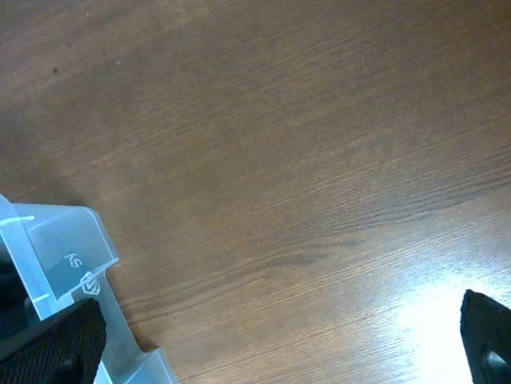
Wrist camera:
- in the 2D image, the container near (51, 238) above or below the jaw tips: above
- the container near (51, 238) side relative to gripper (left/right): left
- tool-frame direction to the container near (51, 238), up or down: down
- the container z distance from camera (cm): 27
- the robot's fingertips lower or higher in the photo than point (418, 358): higher
